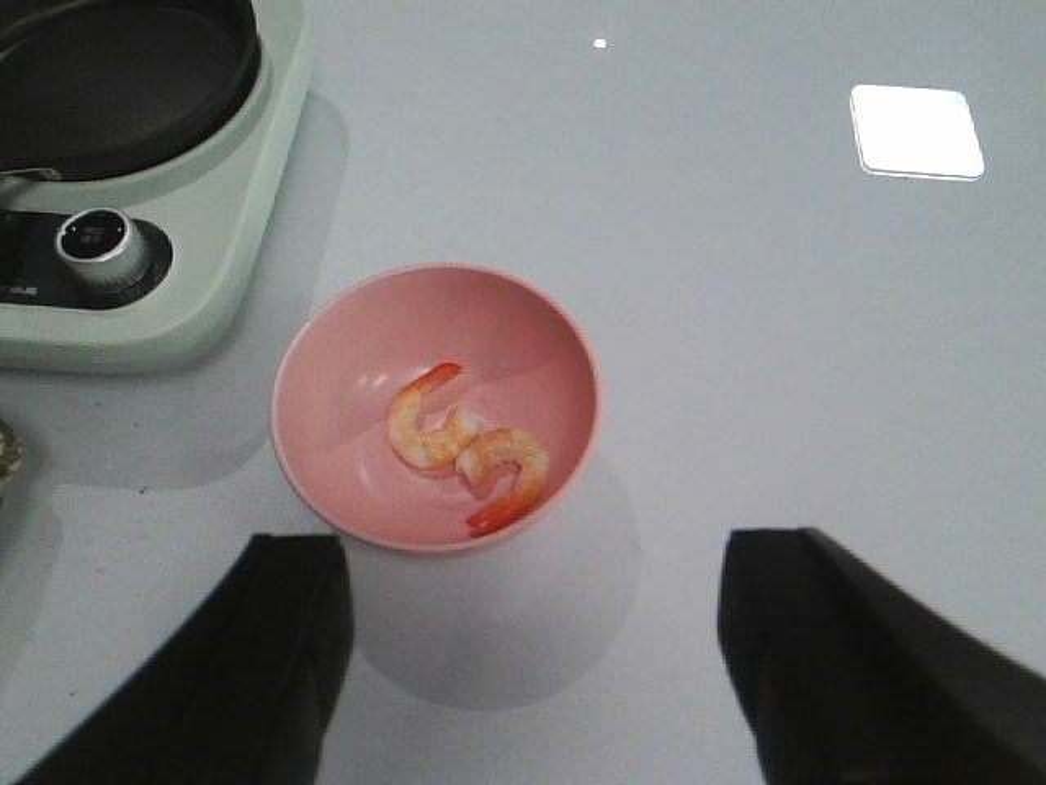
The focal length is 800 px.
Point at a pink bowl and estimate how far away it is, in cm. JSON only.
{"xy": [412, 319], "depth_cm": 37.5}
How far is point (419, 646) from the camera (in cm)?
34.0
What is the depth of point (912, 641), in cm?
8.3
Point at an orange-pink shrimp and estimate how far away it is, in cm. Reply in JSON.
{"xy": [502, 445], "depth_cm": 37.0}
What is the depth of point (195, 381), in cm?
40.1
